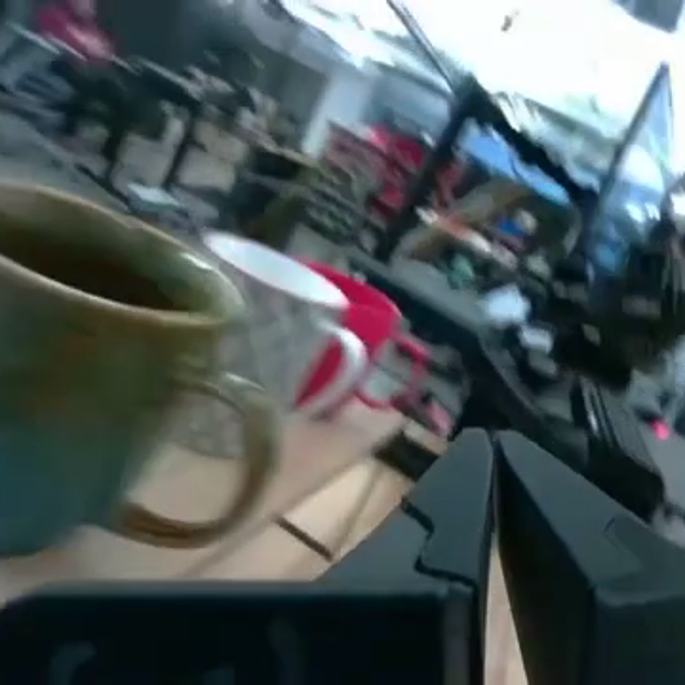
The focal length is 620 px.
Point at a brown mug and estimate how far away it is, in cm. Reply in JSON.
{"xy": [50, 362], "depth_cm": 17.5}
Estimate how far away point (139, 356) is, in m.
0.186
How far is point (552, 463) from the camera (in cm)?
8.9
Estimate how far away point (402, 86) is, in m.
3.262
